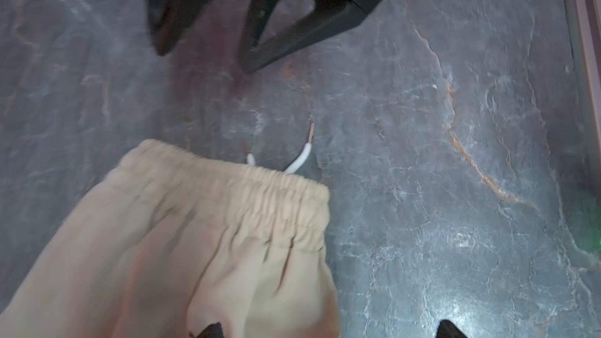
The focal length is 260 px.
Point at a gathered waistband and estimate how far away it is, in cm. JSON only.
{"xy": [244, 184], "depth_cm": 16.9}
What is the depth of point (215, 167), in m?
0.174
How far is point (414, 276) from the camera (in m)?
0.186
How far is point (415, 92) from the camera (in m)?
0.232
